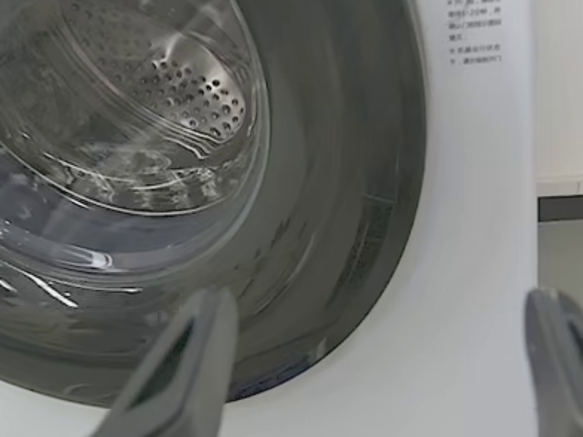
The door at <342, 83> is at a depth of 15.9 inches.
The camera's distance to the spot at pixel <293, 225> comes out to 18.5 inches.
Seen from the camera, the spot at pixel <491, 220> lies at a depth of 18.3 inches.
